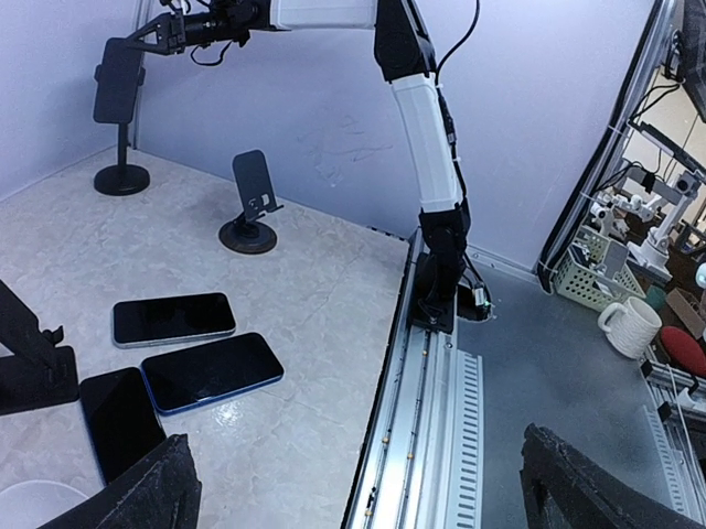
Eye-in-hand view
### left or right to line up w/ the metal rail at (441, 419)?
Pretty sure it's right.

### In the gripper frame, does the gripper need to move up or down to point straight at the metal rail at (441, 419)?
You'd move down.

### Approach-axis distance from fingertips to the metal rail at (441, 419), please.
232 mm in the pointing direction.

